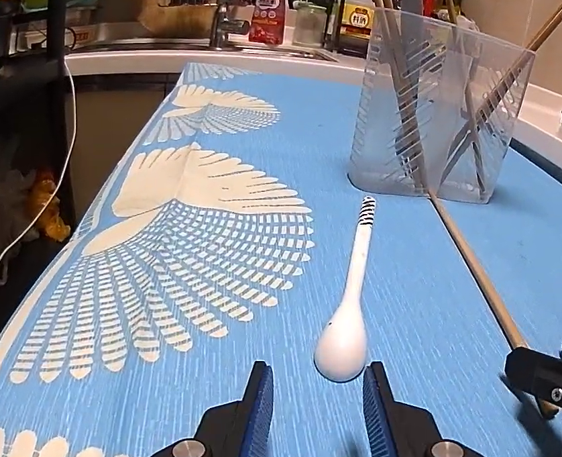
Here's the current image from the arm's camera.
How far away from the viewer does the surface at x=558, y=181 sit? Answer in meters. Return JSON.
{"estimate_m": 0.495}
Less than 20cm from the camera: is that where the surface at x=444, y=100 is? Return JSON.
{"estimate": false}
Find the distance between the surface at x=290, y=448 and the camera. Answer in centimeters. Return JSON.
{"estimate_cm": 13.1}
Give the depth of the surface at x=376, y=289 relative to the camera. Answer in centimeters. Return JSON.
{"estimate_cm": 22.2}
